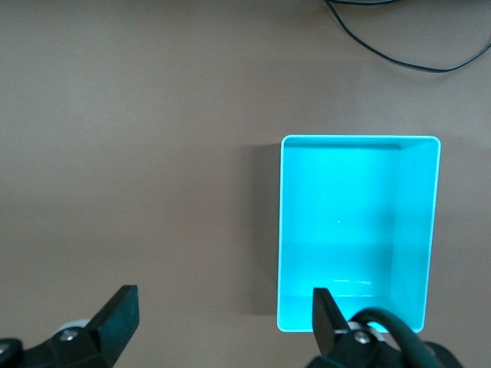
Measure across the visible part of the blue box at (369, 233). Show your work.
True size ≈ 25.2 cm
Endpoints: (279, 232), (431, 235)
Size in pixels = √((431 − 279)² + (235 − 232)²) = 152 px
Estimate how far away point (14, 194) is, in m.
0.56
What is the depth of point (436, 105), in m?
0.53
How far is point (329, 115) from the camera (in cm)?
53.9
